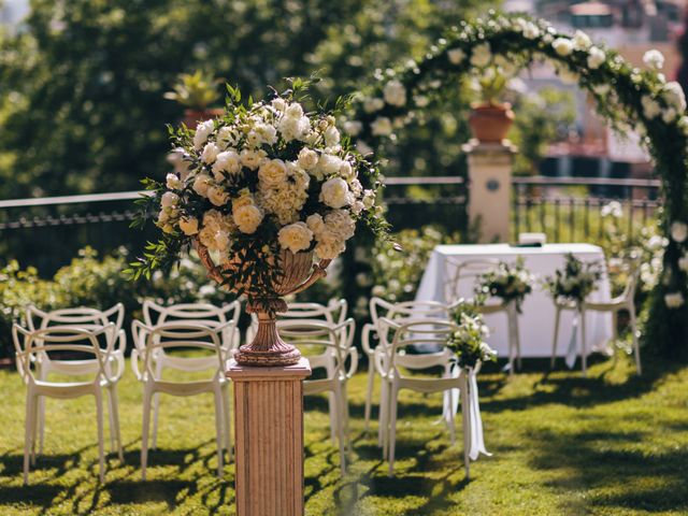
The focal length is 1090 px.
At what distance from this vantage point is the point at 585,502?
5773 mm

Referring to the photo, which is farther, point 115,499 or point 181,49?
point 181,49

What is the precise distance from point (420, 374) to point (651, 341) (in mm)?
2073

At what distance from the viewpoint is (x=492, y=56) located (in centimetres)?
932

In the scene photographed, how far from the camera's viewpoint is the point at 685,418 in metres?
7.43

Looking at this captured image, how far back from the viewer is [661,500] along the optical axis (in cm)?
577

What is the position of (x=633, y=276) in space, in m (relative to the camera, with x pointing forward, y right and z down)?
(8.62, 2.30, 0.15)

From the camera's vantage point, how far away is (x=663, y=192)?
9.13 meters

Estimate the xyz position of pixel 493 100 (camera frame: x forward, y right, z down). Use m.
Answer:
(11.17, 1.54, -1.62)

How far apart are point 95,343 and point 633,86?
5185 mm

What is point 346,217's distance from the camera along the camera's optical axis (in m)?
4.47

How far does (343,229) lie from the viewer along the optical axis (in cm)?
445

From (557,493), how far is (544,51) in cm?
447

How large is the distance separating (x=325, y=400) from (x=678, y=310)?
320 cm

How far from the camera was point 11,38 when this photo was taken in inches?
877

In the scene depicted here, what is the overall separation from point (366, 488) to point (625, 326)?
4900 mm

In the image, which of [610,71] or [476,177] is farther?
[476,177]

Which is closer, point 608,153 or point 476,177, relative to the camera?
point 476,177

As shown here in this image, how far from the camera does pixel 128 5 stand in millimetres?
20094

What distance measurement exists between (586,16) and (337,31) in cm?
4140

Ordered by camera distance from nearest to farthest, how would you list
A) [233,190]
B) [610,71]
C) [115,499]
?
[233,190]
[115,499]
[610,71]

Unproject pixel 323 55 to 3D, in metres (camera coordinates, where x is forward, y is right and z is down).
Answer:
(18.28, -0.35, -3.40)

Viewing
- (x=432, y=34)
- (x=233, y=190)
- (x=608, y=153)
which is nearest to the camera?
(x=233, y=190)
